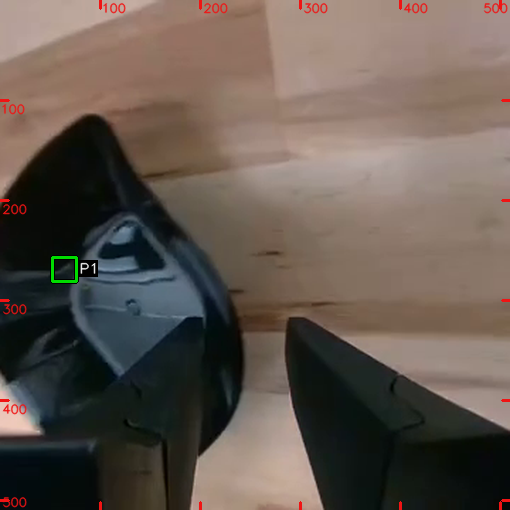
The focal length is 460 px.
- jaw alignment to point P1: 4.8 cm left, 1.0 cm up
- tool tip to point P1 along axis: 1.6 cm
